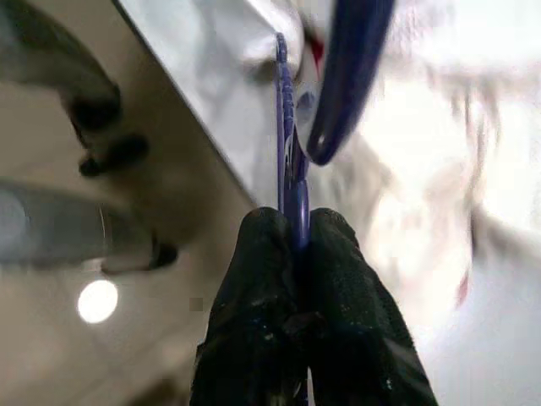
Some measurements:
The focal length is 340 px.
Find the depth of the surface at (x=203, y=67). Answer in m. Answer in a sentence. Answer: Measured from the camera, the surface at (x=203, y=67) is 0.260 metres away.
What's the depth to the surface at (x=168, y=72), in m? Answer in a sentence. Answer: Relative to the camera, the surface at (x=168, y=72) sits at a depth of 0.253 metres.
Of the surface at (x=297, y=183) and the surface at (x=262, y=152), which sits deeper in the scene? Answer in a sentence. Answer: Depth comparison of the surface at (x=297, y=183) and the surface at (x=262, y=152): the farther is the surface at (x=262, y=152).
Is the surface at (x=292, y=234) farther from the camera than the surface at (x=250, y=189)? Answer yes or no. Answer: No
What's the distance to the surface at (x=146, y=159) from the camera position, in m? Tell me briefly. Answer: The camera depth at the surface at (x=146, y=159) is 0.891 metres.
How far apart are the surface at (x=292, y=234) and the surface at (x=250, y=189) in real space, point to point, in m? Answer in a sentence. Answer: The straight-line distance between the surface at (x=292, y=234) and the surface at (x=250, y=189) is 0.167 metres.
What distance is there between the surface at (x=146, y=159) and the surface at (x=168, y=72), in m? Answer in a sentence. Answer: Going straight from the surface at (x=146, y=159) to the surface at (x=168, y=72) covers 0.684 metres.
